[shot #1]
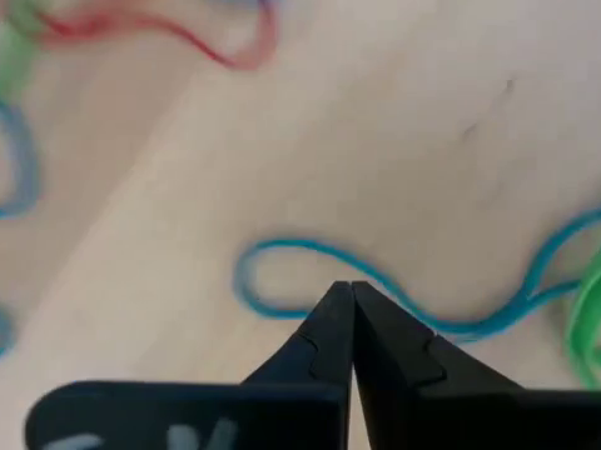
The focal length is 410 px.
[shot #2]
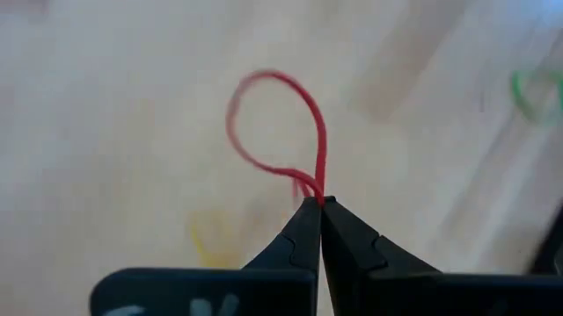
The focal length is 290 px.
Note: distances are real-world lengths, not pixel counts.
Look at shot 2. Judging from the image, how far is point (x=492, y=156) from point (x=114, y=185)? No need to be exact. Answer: 33 centimetres.
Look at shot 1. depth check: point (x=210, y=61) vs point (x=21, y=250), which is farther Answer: Point (x=21, y=250).
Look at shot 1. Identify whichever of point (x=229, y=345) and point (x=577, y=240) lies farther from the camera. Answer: Point (x=229, y=345).
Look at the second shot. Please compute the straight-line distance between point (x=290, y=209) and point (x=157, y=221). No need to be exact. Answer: 10 centimetres.
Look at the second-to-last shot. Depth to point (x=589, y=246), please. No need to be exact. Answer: 12 centimetres.
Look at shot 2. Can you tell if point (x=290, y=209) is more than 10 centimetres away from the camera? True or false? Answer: True.
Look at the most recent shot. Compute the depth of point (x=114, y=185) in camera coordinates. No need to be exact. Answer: 21 centimetres.
